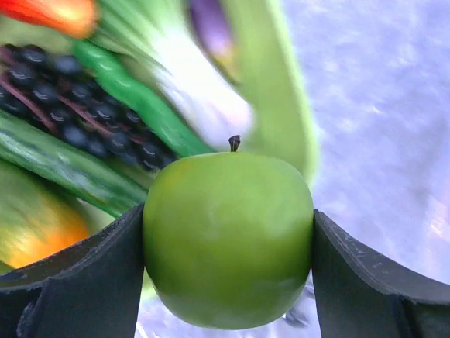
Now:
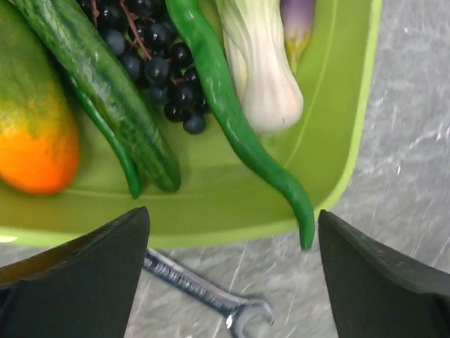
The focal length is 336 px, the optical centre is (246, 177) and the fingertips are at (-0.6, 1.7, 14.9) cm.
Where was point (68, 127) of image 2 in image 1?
[69, 222]
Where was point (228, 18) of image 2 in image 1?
[153, 70]
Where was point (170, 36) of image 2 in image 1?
[117, 108]
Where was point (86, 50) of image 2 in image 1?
[55, 158]
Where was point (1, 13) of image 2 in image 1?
out of view
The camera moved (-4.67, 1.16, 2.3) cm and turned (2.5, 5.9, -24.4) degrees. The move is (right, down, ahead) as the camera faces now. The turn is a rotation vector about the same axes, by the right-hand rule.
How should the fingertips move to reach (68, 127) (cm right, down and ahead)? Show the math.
Same point in image 1: (69, 222)
Lens distortion: small
Without the rotation = (69, 222) rotated by (-2.5, -5.9, 24.4) degrees = (16, 150)
Parallax in x = 16 - 68 = -52 px
Pixels from centre = 16 - 246 = -230 px
Depth = (focal length * move right - pixels from centre * move ahead) / parallax = (336 * (-4.67) - (-230) * 2.3) / (-52) = (-1569.12 - (-529)) / (-52) = -1040.12 / (-52) = 20.0 cm
Right of the camera = (x - centre x) * depth / focal length = (68 - 246) * 20.0 / 336 = -10.6 cm
Down from the camera = (y - centre y) * depth / focal length = (127 - 177) * 20.0 / 336 = -3.0 cm
From the fingertips = (right, down, depth) - fingertips = (-10.6, -3.0, 20.0) - (-0.6, 1.7, 14.9) = (-10.0, -4.7, 5.1) cm
Between the fingers? no
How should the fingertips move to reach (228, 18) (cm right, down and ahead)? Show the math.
Same point in image 1: (153, 70)
Lens distortion: small
Without the rotation = (153, 70) rotated by (-2.5, -5.9, 24.4) degrees = (168, 47)
Parallax in x = 168 - 228 = -60 px
Pixels from centre = 168 - 246 = -78 px
Depth = (focal length * move right - pixels from centre * move ahead) / parallax = (336 * (-4.67) - (-78) * 2.3) / (-60) = (-1569.12 - (-179.4)) / (-60) = -1389.72 / (-60) = 23.2 cm
Right of the camera = (x - centre x) * depth / focal length = (228 - 246) * 23.2 / 336 = -1.2 cm
Down from the camera = (y - centre y) * depth / focal length = (18 - 177) * 23.2 / 336 = -11.0 cm
From the fingertips = (right, down, depth) - fingertips = (-1.2, -11.0, 23.2) - (-0.6, 1.7, 14.9) = (-0.6, -12.7, 8.3) cm
Between the fingers? no
